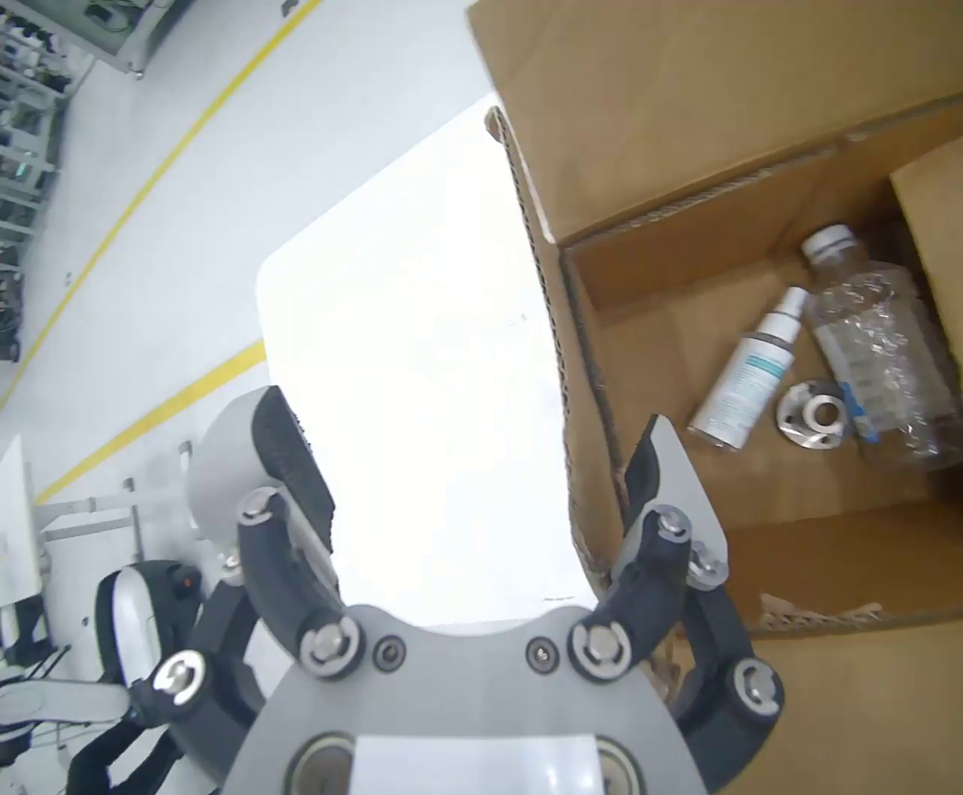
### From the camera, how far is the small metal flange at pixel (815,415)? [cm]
about 27.7 cm

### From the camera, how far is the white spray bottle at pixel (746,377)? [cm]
about 27.4 cm

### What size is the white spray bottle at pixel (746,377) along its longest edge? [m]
about 0.137 m

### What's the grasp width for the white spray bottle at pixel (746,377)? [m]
about 0.040 m

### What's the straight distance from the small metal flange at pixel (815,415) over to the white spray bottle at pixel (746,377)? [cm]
about 7.0 cm

